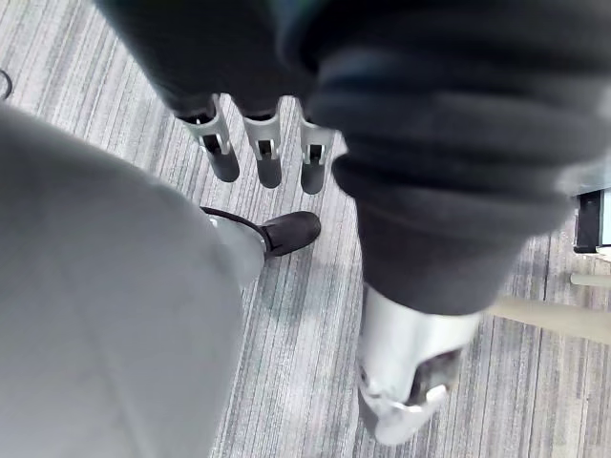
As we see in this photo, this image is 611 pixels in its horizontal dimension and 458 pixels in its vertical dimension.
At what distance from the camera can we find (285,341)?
0.528 m

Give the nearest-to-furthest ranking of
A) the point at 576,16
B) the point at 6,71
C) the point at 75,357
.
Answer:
the point at 576,16
the point at 75,357
the point at 6,71

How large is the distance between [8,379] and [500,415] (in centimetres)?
71.3

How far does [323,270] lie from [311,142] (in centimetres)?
40.6

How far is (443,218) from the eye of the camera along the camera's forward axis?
0.052m

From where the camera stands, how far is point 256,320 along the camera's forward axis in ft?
1.718

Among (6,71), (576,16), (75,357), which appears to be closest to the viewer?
(576,16)

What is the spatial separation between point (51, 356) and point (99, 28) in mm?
682

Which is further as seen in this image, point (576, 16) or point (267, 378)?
point (267, 378)

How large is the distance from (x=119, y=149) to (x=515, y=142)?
61.3 centimetres

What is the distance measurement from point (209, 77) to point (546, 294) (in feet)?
2.475

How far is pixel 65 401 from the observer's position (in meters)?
0.086

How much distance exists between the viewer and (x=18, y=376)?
7.5 cm

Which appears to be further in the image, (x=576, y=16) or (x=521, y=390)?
(x=521, y=390)

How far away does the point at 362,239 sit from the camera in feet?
0.228

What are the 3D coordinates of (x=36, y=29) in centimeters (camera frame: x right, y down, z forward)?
(-49.5, -37.3, 50.6)

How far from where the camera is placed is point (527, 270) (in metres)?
0.600

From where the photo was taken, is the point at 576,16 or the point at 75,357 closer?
the point at 576,16

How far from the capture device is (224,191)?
1.753ft

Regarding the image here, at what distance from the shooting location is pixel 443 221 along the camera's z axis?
0.172 feet

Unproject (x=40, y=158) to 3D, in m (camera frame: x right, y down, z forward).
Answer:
(-0.089, -0.025, 0.094)

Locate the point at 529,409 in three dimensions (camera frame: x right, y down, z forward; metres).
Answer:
(0.425, 0.339, 0.559)

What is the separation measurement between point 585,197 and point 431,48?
815 millimetres
